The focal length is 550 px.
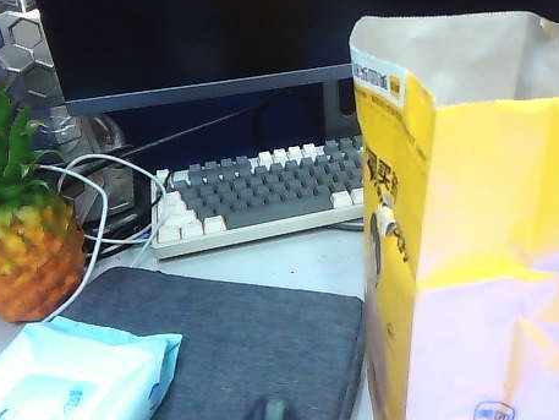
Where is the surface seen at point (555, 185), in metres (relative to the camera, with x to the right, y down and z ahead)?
(0.105, -0.009, 0.204)

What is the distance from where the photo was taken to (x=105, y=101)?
553mm

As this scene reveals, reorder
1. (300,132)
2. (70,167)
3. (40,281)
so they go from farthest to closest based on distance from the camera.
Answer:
(300,132)
(70,167)
(40,281)

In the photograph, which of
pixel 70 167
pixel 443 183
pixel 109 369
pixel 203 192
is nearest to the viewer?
pixel 443 183

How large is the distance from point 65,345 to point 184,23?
30.0cm

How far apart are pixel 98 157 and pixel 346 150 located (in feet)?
0.952

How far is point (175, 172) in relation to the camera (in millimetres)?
709

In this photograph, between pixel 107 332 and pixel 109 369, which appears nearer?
pixel 109 369

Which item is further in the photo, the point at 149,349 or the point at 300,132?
the point at 300,132

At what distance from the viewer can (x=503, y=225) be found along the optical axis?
212mm

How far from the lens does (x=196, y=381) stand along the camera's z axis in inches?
17.43

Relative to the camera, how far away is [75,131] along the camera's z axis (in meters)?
0.594

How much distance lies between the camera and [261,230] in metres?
0.615

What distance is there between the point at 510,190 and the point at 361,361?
0.277 meters

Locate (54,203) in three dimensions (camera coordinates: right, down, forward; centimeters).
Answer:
(-20.4, -0.6, 53.0)

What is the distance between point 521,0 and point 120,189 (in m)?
0.494

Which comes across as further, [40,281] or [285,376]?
[40,281]

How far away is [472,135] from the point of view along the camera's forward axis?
0.194 meters

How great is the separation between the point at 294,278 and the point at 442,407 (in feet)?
1.048

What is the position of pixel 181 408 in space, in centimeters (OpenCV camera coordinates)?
(-7.1, 14.5, 42.2)

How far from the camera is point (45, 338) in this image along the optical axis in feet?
1.447

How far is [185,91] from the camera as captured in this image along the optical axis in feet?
1.845

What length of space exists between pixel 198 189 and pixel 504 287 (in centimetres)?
48.1
